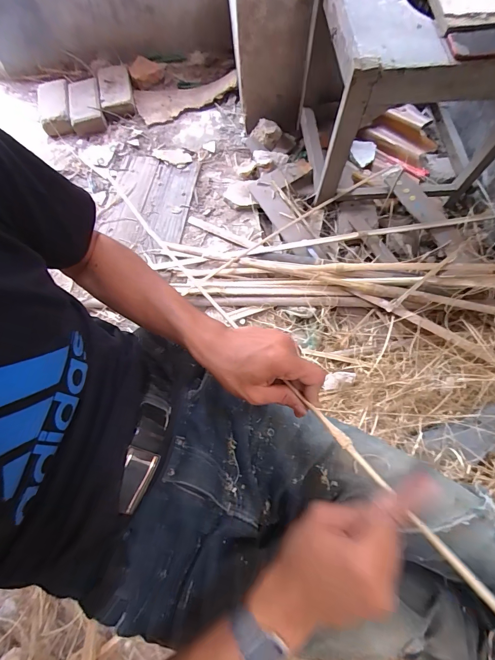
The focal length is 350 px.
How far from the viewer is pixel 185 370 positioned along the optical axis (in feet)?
1.626

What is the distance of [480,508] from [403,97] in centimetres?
75.5

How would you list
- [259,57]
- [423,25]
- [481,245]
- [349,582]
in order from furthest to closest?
[259,57] → [481,245] → [423,25] → [349,582]

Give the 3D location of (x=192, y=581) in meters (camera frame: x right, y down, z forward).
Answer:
(-0.064, 0.295, 0.406)

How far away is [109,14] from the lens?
120.4 cm

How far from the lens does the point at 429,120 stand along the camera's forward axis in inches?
45.13

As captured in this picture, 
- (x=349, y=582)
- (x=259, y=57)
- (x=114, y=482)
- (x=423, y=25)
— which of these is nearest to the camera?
(x=349, y=582)

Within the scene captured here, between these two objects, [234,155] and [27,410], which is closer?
[27,410]

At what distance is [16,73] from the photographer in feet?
4.325

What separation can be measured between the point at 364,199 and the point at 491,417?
2.177 ft

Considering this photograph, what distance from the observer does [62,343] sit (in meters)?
0.324

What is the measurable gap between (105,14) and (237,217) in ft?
2.969

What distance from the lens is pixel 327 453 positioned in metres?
0.456

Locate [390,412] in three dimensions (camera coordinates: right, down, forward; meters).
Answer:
(0.336, 0.195, 0.814)

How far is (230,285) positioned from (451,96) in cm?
63.1

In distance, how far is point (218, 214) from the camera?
1.055 meters

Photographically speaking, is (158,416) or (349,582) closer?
(349,582)

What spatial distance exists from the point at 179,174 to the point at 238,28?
0.448 meters

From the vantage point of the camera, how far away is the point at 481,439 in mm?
744

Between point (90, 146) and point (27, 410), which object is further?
point (90, 146)

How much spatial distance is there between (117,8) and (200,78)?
334 mm

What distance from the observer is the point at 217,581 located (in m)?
0.411

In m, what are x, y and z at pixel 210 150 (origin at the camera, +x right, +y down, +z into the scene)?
(-0.122, -0.596, 1.153)
